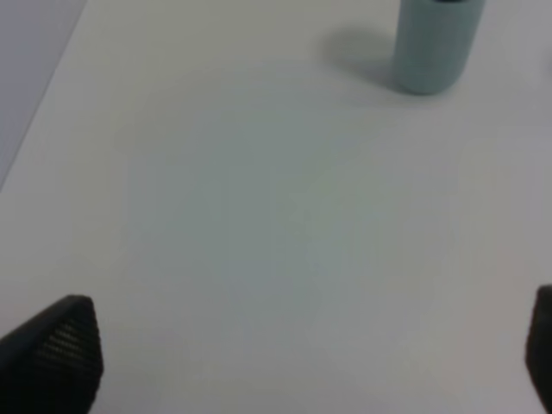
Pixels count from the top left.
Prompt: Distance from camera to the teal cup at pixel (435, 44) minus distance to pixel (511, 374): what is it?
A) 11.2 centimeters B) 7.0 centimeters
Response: A)

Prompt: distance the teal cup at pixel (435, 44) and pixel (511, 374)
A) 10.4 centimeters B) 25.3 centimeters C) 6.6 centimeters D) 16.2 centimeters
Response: B)

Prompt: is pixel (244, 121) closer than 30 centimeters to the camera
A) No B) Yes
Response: A)

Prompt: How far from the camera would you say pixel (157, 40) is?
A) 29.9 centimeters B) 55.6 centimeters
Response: B)

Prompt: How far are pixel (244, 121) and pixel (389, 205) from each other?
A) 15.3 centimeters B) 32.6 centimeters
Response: A)

